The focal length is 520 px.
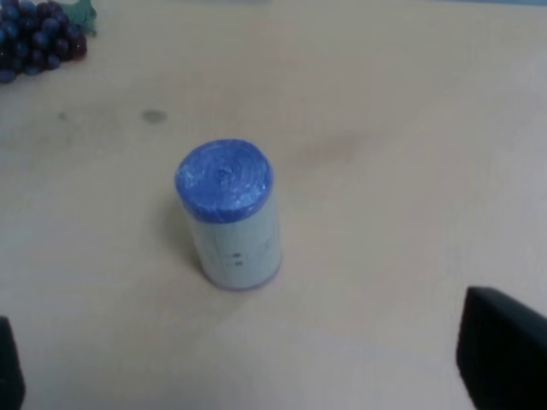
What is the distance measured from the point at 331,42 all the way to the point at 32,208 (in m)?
0.352

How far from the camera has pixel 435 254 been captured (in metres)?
0.428

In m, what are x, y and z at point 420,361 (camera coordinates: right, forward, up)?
(0.102, 0.379, -0.105)

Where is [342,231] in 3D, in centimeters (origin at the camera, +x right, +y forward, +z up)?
(5.4, 44.3, -1.3)

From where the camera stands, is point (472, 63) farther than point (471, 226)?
Yes

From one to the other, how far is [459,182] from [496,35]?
0.216 meters

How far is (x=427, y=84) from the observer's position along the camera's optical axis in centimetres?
54.1

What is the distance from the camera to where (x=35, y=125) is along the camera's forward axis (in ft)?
1.723

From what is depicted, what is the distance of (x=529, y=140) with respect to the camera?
49.4cm

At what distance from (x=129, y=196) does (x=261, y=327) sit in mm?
175

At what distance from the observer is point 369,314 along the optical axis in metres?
0.401

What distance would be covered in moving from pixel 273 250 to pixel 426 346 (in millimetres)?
132

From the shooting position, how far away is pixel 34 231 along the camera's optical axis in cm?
45.4

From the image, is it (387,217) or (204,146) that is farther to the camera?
(387,217)

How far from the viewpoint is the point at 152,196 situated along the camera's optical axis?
1.547 feet

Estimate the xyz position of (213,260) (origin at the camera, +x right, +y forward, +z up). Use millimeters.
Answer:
(-47, 378, -32)

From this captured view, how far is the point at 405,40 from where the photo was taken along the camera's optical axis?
1.905 ft

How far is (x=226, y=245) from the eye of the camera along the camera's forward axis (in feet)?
1.152

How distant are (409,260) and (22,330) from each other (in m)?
0.306

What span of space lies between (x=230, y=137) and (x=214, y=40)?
14.9cm

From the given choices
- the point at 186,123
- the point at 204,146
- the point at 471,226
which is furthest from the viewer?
the point at 186,123

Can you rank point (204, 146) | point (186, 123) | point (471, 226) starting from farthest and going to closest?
point (186, 123) → point (471, 226) → point (204, 146)

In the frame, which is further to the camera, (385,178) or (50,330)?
(385,178)
